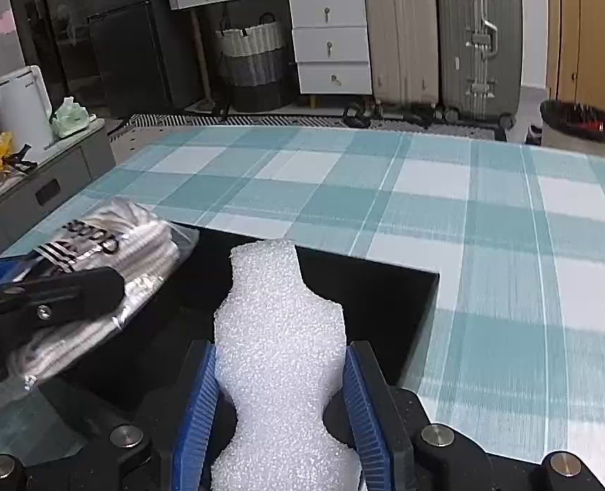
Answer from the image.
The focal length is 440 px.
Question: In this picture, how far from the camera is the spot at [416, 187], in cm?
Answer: 41.1

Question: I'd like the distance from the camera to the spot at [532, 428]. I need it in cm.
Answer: 19.3

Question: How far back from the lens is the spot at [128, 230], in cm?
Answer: 17.3

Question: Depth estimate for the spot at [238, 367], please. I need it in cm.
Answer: 12.4

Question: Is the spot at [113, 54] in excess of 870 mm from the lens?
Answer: Yes

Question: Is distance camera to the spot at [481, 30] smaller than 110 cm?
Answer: No

